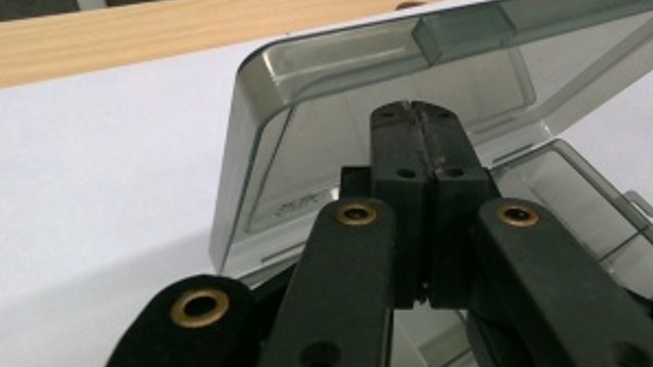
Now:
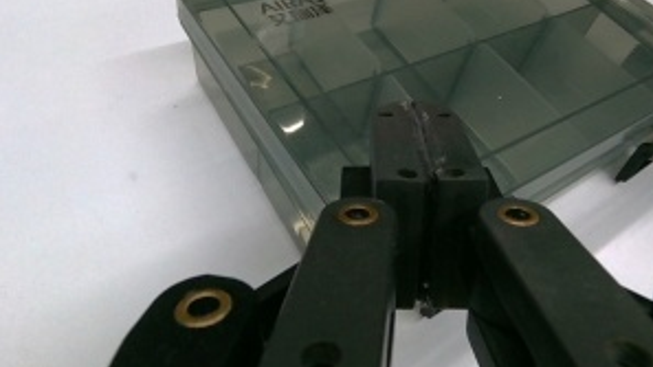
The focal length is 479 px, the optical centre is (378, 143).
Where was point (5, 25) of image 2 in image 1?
[49, 269]
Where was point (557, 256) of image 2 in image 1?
on the gripper
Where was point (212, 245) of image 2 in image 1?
out of view
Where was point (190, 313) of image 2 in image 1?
on the gripper
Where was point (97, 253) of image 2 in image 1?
out of view
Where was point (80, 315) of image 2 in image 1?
out of view
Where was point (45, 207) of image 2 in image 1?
out of view
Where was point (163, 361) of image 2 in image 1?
on the gripper
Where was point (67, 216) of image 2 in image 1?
out of view
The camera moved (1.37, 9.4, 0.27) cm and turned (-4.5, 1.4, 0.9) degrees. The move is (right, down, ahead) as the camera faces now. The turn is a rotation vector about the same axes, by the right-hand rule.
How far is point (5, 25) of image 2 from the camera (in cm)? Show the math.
In image 1: (49, 269)
Lens distortion: small
With the camera's turn undone = (49, 269) rotated by (4.5, -1.4, -0.9) degrees = (39, 236)
Disparity in y = 236 - 25 = 211 px
Pixels from centre = 236 - 143 = 93 px
Depth = (focal length · move down - pixels from centre · move ahead) / disparity = (479 · 9.4 - 93 · 0.27) / 211 = (4502.6 - 25.11) / 211 = 4477.49 / 211 = 21.2 cm
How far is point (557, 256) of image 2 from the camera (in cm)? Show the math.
In image 1: it moves with the camera, so can't triangulate
Depth by eye ≈ 6.3 cm
